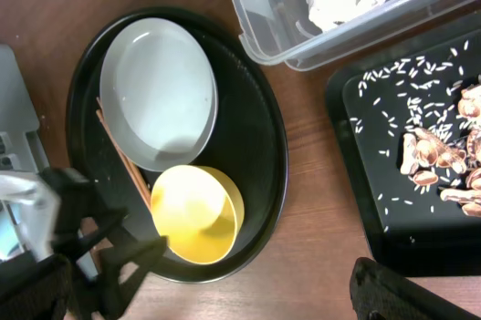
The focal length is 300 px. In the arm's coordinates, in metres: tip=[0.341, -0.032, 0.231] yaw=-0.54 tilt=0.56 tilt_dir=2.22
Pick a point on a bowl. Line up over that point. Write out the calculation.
Bowl: at (193, 214)
Going straight down, the gripper lands at: (330, 152)
Error right in the image ≈ -0.161 m
Error up in the image ≈ -0.100 m
Image right, in the arm's axes = (cos(yaw), sin(yaw)) = (cos(-0.54), sin(-0.54)) = (0.858, -0.514)
Image up, in the arm's axes = (-sin(yaw), cos(yaw)) = (0.514, 0.858)
Move = error right × image right + error up × image up = -0.161 × (0.858, -0.514) + (-0.100) × (0.514, 0.858) = (-0.190, -0.003) m
New position = tip + move = (0.341, -0.032) + (-0.190, -0.003) = (0.151, -0.035) m
Length of the move = √((-0.190)² + (-0.003)²) = 0.190 m
Lined up to begin with (within 0.02 m)? 0.190 ≥ 0.02, so no
